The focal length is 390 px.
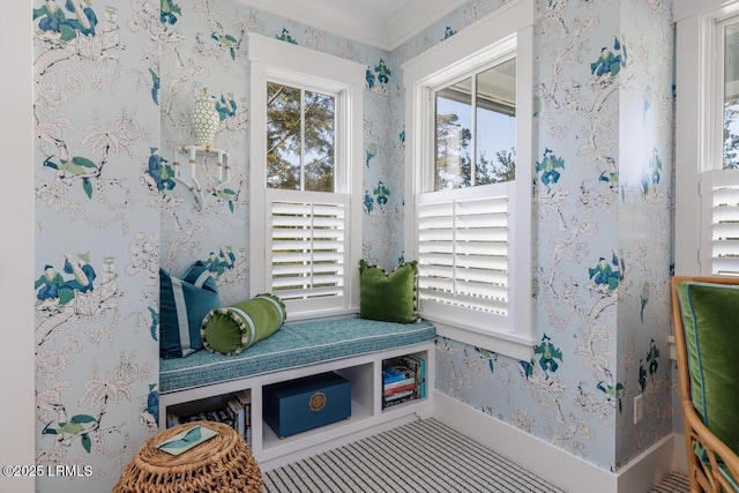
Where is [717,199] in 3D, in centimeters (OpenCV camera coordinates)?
(159, -22, 180)

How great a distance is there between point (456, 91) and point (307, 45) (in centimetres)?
103

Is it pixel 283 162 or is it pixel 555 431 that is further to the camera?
pixel 283 162

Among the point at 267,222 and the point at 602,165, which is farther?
the point at 267,222

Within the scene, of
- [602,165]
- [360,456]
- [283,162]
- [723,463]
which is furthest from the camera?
[283,162]

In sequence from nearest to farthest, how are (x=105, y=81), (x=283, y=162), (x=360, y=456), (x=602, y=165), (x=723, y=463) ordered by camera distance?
(x=723, y=463) → (x=105, y=81) → (x=602, y=165) → (x=360, y=456) → (x=283, y=162)

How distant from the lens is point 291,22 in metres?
2.53

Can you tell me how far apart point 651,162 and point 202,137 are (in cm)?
228

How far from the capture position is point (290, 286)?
101 inches

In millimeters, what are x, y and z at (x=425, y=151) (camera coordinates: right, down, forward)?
(390, -659, 2736)

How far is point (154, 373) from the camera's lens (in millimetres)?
1561

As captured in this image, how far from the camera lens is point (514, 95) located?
7.07ft

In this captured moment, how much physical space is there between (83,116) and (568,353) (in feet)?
7.32

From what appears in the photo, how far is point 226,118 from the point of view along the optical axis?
91.4 inches

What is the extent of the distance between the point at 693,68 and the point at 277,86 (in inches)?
89.9

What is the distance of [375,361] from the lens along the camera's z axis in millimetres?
2324

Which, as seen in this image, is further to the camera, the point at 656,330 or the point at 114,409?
the point at 656,330

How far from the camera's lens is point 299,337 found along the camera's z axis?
222cm

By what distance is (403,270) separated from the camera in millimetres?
2570

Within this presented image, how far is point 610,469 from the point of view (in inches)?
66.7

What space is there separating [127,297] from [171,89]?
1258mm

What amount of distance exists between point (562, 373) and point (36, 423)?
83.6 inches

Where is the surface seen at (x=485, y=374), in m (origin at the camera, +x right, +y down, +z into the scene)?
(0.66, 0.73, 2.24)
